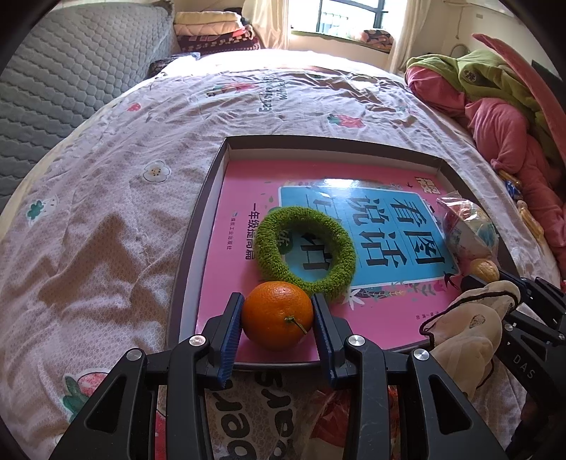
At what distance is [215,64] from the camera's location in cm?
58.3

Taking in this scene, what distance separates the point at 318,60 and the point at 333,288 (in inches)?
41.85

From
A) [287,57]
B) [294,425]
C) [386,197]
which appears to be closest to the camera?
[294,425]

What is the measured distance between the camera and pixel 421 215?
0.647ft

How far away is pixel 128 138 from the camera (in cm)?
26.0

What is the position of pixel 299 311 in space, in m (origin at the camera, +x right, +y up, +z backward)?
(0.010, -0.033, -0.101)

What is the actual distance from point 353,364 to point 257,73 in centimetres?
69.7

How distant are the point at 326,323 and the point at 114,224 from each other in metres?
0.190

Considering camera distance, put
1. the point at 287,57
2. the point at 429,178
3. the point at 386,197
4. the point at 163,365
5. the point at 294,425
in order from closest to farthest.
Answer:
the point at 163,365 < the point at 294,425 < the point at 386,197 < the point at 429,178 < the point at 287,57

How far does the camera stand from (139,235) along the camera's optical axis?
167mm

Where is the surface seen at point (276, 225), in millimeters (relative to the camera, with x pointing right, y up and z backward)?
(-2, 12, -156)

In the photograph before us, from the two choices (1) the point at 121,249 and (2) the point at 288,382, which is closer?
(2) the point at 288,382

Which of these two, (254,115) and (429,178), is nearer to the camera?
(429,178)

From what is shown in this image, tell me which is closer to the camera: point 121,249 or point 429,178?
point 121,249

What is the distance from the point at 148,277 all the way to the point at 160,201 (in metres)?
0.084

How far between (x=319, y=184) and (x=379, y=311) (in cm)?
13.8

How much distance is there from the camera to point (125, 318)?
0.129 meters

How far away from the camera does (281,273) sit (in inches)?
5.34

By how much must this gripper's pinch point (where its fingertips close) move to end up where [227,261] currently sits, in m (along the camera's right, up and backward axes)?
(-0.039, 0.021, -0.028)

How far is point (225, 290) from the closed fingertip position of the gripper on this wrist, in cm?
3.9

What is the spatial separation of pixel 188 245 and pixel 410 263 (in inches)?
6.81

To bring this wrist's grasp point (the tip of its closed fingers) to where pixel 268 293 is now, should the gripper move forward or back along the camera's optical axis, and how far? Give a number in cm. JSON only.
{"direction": "back", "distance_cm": 2.6}

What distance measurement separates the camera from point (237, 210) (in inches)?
7.53

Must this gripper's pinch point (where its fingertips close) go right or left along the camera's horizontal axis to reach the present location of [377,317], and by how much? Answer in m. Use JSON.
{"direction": "right", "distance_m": 0.067}

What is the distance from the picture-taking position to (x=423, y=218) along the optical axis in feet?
0.640

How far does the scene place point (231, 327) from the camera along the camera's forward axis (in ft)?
0.294

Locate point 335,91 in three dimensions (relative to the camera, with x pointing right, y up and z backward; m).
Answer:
(0.138, 0.373, -0.434)
